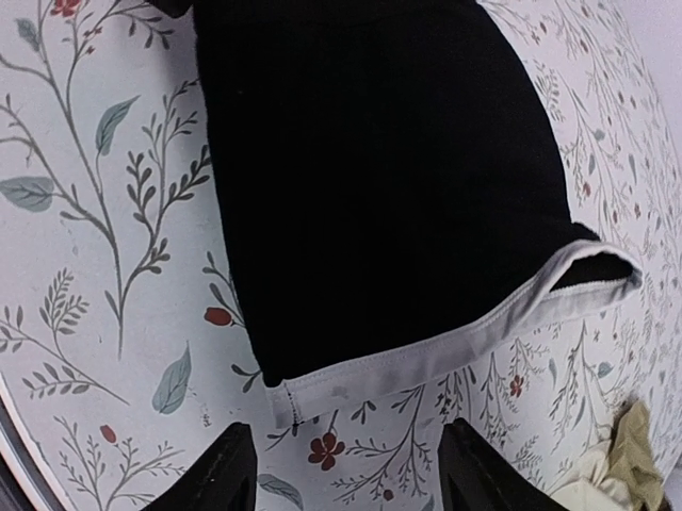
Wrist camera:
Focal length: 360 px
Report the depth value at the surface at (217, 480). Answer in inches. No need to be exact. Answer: 3
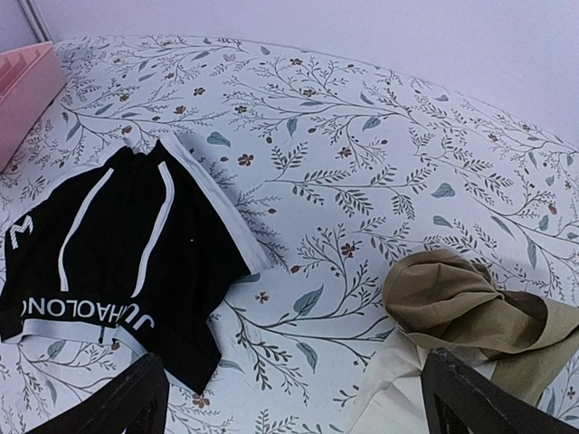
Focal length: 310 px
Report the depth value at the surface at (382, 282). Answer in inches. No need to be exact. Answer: 10
